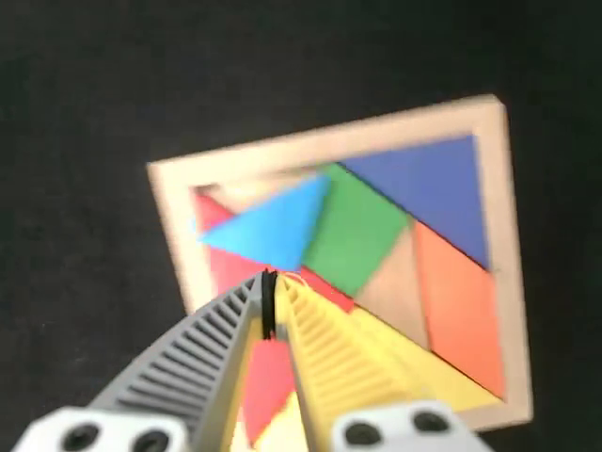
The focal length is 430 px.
Question: Estimate the distance from the camera to pixel [280, 372]. Answer in cm. Reply in plain English.
Answer: The camera sees pixel [280, 372] at a depth of 16.3 cm.

Question: Can you estimate how far pixel [188, 146] is from pixel [464, 26]? Answer in cm. Reply in plain English.
Answer: The 3D distance between pixel [464, 26] and pixel [188, 146] comes to 10.3 cm.

Question: Give the depth of the light-blue triangle located at [268, 231] relative to the camera. Answer in cm. Reply in plain English.
Answer: The camera is separated from the light-blue triangle located at [268, 231] by 15.1 cm.

Question: Does pixel [464, 26] fall at a range of less than 7 cm from the camera? (yes/no)
Answer: no

Question: dist the wooden tray located at [324, 152] to the light-blue triangle located at [268, 231]? Answer in cm. Reply in plain English.
Answer: The distance of the wooden tray located at [324, 152] from the light-blue triangle located at [268, 231] is about 3.4 cm.

Question: What's the distance to the wooden tray located at [324, 152] from the camera position? Answer in cm. Reply in plain English.
Answer: The wooden tray located at [324, 152] appears at a camera distance of 14.9 cm.

Question: Estimate the real-world distance between pixel [280, 372] and pixel [456, 22]. Answer in cm. Reply in plain English.
Answer: The real-world distance between pixel [280, 372] and pixel [456, 22] is approximately 14.0 cm.

Question: What's the distance from my viewpoint to pixel [188, 146]? Answer in cm. Reply in plain English.
Answer: In camera coordinates, pixel [188, 146] has a depth of 14.9 cm.

